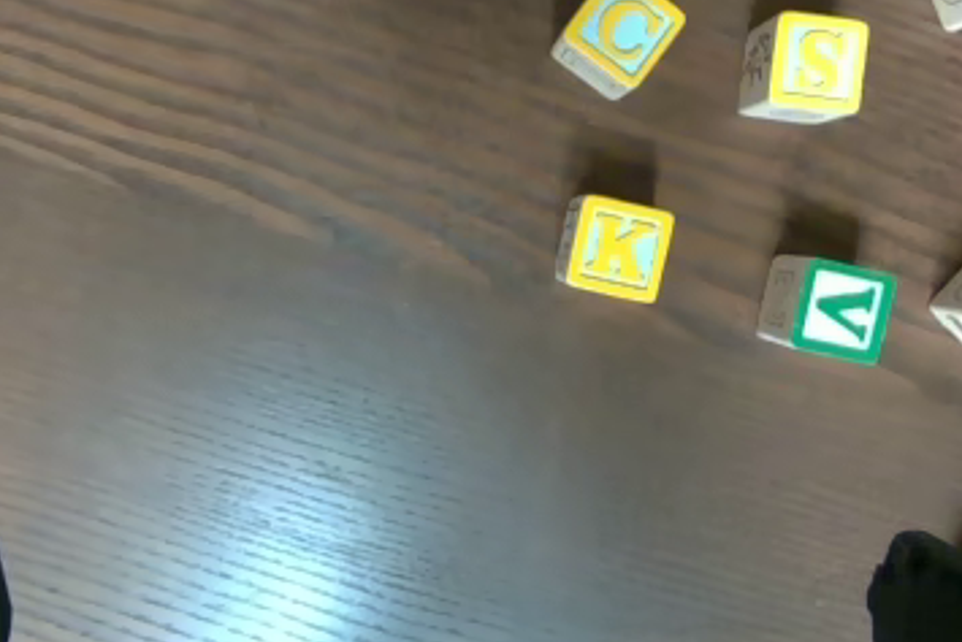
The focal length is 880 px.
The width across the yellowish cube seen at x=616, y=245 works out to 3.4 centimetres.
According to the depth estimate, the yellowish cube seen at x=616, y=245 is 28.5 centimetres from the camera.
